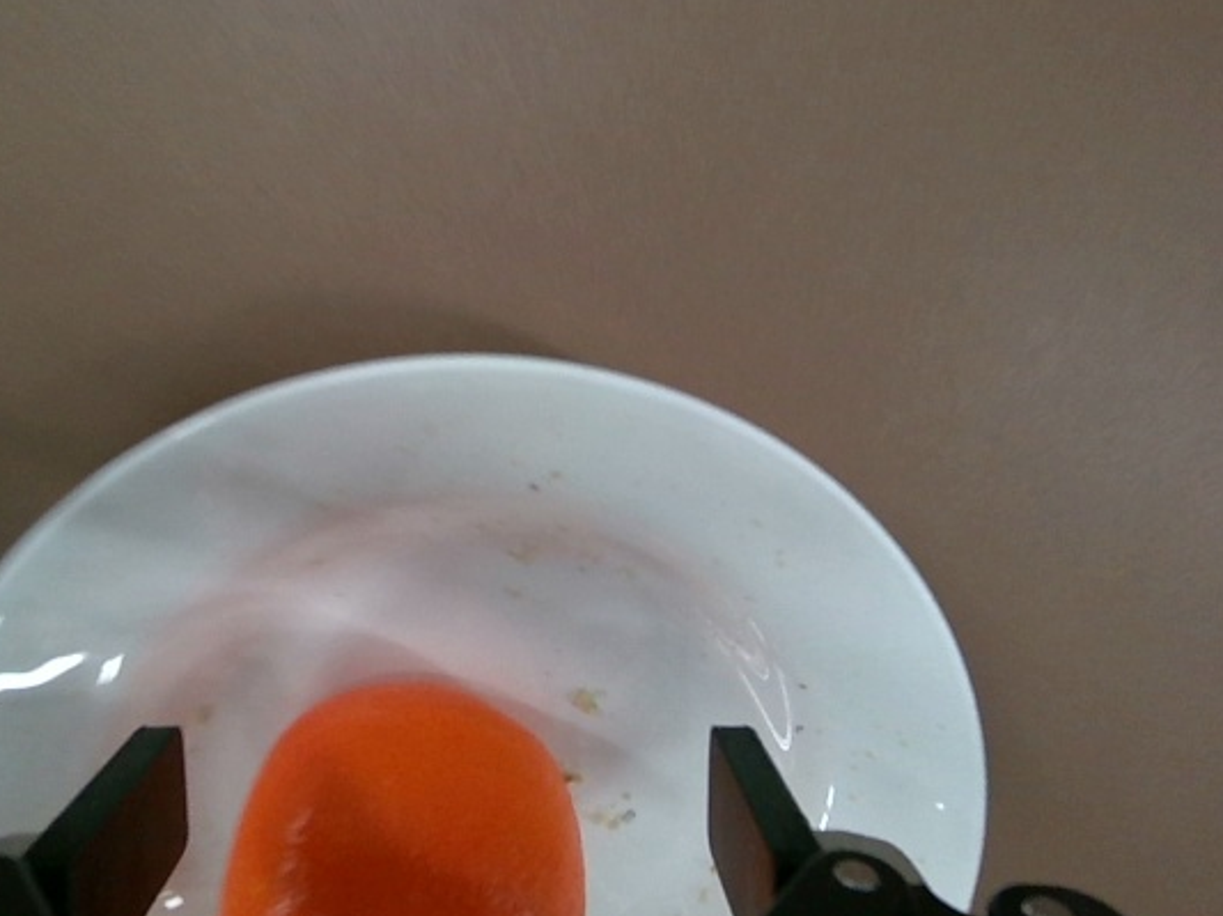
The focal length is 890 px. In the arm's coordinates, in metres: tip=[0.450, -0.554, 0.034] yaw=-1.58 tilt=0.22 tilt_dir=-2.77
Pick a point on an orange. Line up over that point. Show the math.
Orange: pixel (407, 825)
Going straight down, the gripper lands at: (444, 631)
Gap right in the picture ≈ -0.009 m
Gap up in the picture ≈ -0.015 m
Picture right, in the arm's axes = (cos(yaw), sin(yaw)) = (cos(-1.58), sin(-1.58)) = (-0.009, -1.000)
Picture up, in the arm's axes = (-sin(yaw), cos(yaw)) = (1.000, -0.009)
Move = gap right × picture right + gap up × picture up = -0.009 × (-0.009, -1.000) + (-0.015) × (1.000, -0.009) = (-0.015, 0.009) m
Target = tip + move = (0.450, -0.554) + (-0.015, 0.009) = (0.435, -0.545) m
Distance to move = √((-0.015)² + 0.009²) = 0.017 m
Lined up to begin with (within 0.02 m)? 0.017 < 0.02, so yes
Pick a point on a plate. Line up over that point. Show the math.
Plate: pixel (453, 469)
Going straight down, the gripper lands at: (444, 631)
Gap right in the picture ≈ 0.003 m
Gap up in the picture ≈ 0.043 m
Picture right, in the arm's axes = (cos(yaw), sin(yaw)) = (cos(-1.58), sin(-1.58)) = (-0.009, -1.000)
Picture up, in the arm's axes = (-sin(yaw), cos(yaw)) = (1.000, -0.009)
Move = gap right × picture right + gap up × picture up = 0.003 × (-0.009, -1.000) + 0.043 × (1.000, -0.009) = (0.043, -0.003) m
Target = tip + move = (0.450, -0.554) + (0.043, -0.003) = (0.493, -0.557) m
Distance to move = √(0.043² + (-0.003)²) = 0.043 m
Lined up to begin with (within 0.02 m)? 0.043 ≥ 0.02, so no
